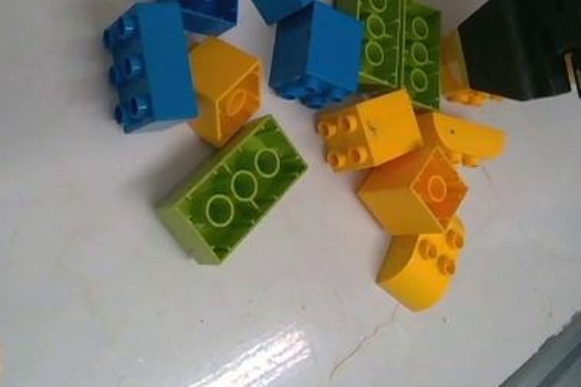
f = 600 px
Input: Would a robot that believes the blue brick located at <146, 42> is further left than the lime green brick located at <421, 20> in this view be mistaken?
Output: No.
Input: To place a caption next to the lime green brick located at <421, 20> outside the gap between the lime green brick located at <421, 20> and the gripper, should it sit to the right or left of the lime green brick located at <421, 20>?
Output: Right.
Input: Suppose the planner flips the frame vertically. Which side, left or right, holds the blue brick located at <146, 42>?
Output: Left.
